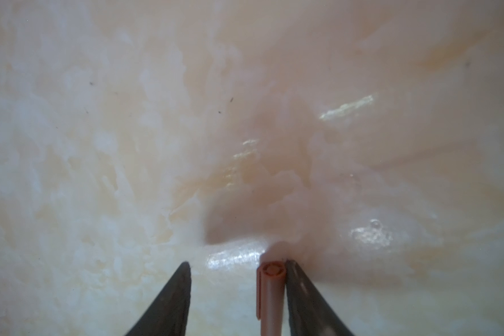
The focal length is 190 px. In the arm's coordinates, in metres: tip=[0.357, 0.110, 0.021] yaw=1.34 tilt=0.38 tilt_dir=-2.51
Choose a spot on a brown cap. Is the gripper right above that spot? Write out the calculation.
Brown cap: at (271, 271)
Going straight down, the gripper lands at: (240, 257)
Gap right in the image ≈ 0.017 m
Gap up in the image ≈ 0.000 m
Image right, in the arm's axes = (cos(yaw), sin(yaw)) = (cos(1.34), sin(1.34)) = (0.229, 0.973)
Image up, in the arm's axes = (-sin(yaw), cos(yaw)) = (-0.973, 0.229)
Move = gap right * image right + gap up * image up = 0.017 * (0.229, 0.973) + 0.000 * (-0.973, 0.229) = (0.004, 0.017) m
New position = tip + move = (0.357, 0.110) + (0.004, 0.017) = (0.361, 0.127) m
Distance to move = sqrt(0.004^2 + 0.017^2) = 0.017 m
Lined up (within 0.02 m)? 0.017 < 0.02, so yes
